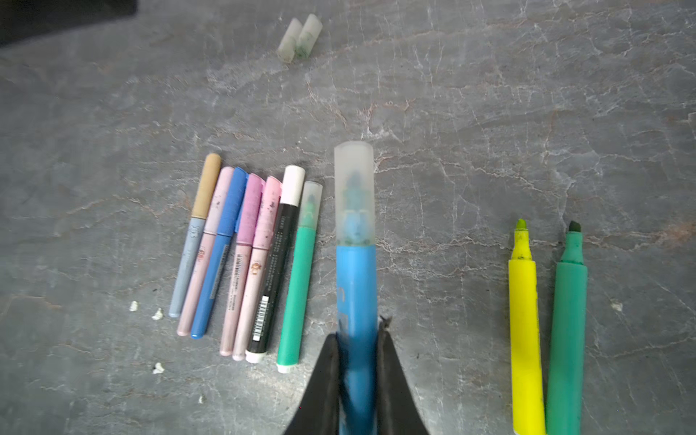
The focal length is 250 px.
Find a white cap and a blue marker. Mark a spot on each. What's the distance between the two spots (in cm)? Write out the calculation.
White cap: pixel (293, 178), depth ≈ 20.5 cm
Blue marker: pixel (235, 194), depth ≈ 21.8 cm
Offset across the image ≈ 5.6 cm
Depth offset = 21.8 - 20.5 = 1.3 cm
Total distance = sqrt(offset across the image^2 + depth offset^2) = sqrt(5.6^2 + 1.3^2) = 5.7 cm
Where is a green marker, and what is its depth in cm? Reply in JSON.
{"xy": [564, 397], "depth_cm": 13.6}
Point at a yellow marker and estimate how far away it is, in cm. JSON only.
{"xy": [527, 394], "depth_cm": 14.0}
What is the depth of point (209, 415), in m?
0.191
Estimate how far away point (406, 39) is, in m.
0.225
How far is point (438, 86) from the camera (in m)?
0.208
